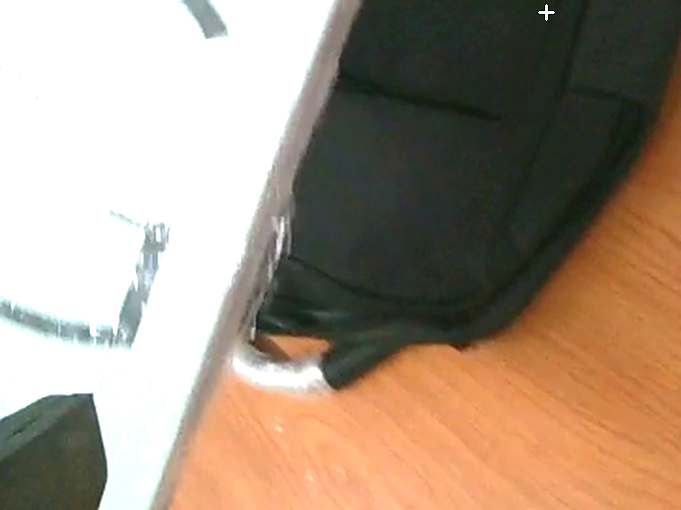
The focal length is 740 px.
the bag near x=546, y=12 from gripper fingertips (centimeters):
30
